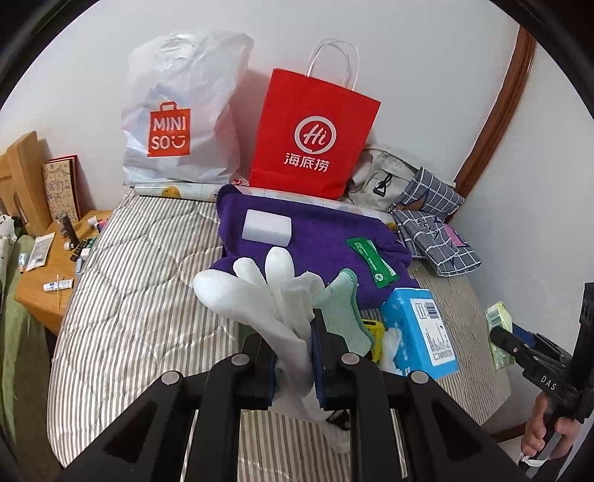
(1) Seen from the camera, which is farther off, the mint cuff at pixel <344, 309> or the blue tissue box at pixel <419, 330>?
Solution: The blue tissue box
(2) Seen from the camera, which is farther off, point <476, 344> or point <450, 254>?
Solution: Point <450, 254>
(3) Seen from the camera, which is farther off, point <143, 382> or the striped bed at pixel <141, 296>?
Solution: The striped bed at pixel <141, 296>
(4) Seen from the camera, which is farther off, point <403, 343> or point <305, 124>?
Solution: Point <305, 124>
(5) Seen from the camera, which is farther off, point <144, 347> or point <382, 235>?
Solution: Point <382, 235>
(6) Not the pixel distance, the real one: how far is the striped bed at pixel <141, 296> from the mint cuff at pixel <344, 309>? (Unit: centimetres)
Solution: Around 27.2 centimeters
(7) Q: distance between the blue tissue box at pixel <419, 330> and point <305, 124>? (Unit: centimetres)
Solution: Around 41.5 centimeters
